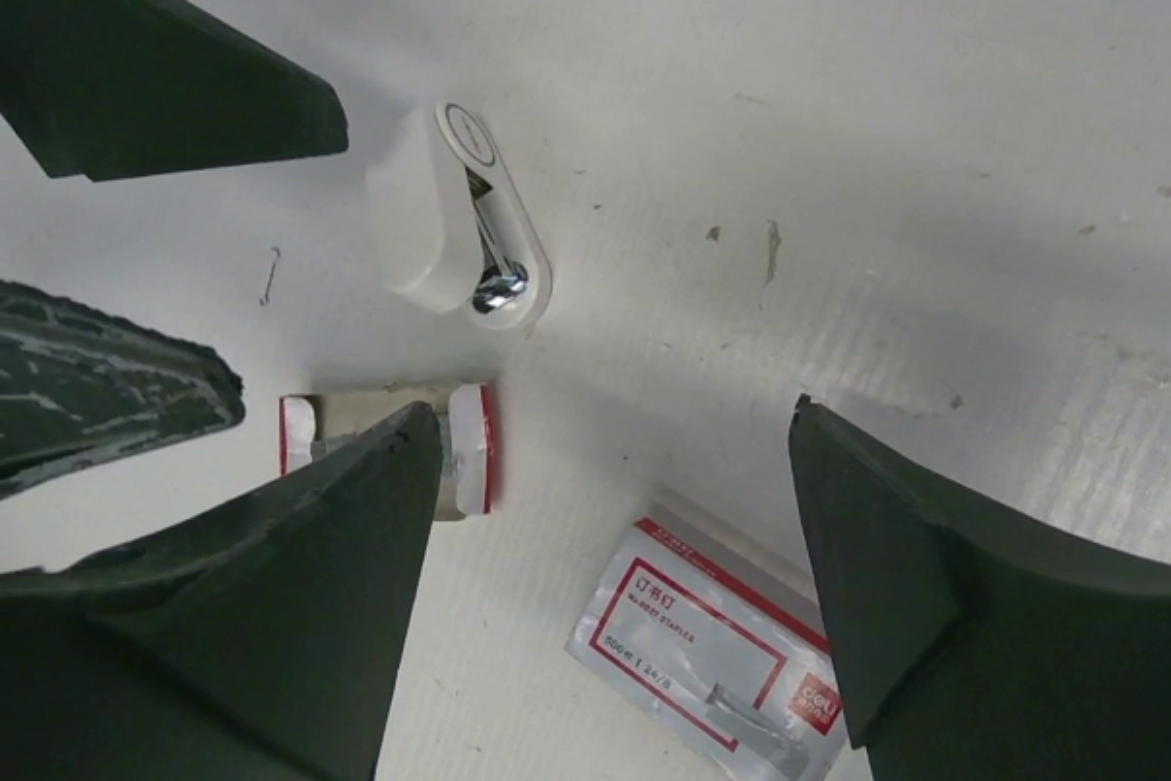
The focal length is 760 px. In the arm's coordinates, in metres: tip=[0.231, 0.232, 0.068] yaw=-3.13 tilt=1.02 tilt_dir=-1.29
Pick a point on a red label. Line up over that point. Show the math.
Red label: pixel (817, 702)
Spot straight below the gripper: (698, 414)
Offset right in the picture ≈ 0.032 m
Offset up in the picture ≈ -0.064 m
Picture right, in the arm's axes = (cos(yaw), sin(yaw)) = (cos(-3.13), sin(-3.13)) = (-1.000, -0.012)
Picture up, in the arm's axes = (-sin(yaw), cos(yaw)) = (0.012, -1.000)
Move = offset right × picture right + offset up × picture up = 0.032 × (-1.000, -0.012) + (-0.064) × (0.012, -1.000) = (-0.033, 0.064) m
Target = tip + move = (0.231, 0.232) + (-0.033, 0.064) = (0.198, 0.296) m
Distance to move = √((-0.033)² + 0.064²) = 0.072 m
Already lined up (within 0.02 m)? 0.072 ≥ 0.02, so no
